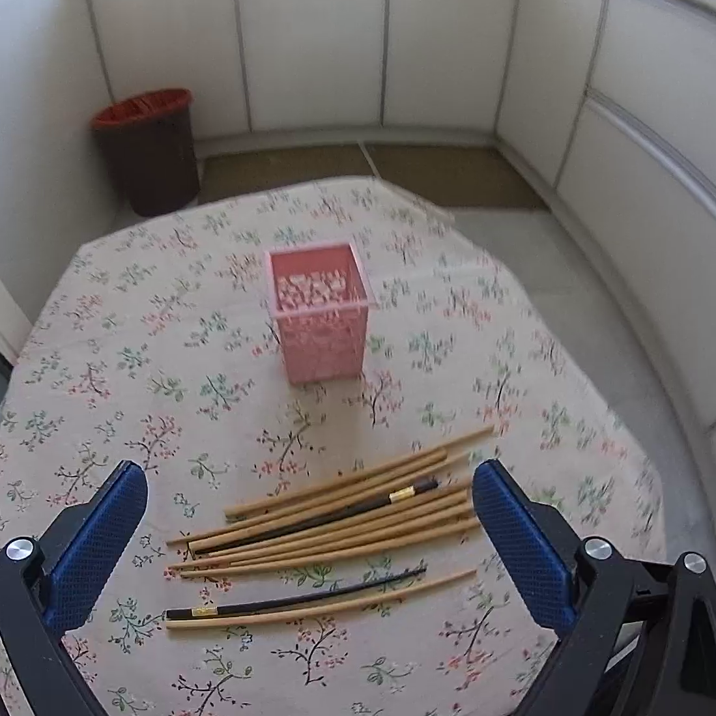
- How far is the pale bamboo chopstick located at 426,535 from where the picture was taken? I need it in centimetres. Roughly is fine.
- Approx. 28 cm.
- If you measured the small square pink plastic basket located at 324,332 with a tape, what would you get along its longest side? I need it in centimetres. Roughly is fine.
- Approx. 12 cm.
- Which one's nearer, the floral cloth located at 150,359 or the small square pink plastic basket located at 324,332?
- The small square pink plastic basket.
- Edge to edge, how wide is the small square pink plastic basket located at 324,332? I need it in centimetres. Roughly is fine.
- Approx. 7 cm.
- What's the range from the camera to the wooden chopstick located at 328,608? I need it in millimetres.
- Approx. 250 mm.
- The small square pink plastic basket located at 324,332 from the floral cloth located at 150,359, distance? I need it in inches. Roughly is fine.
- Approx. 8 in.
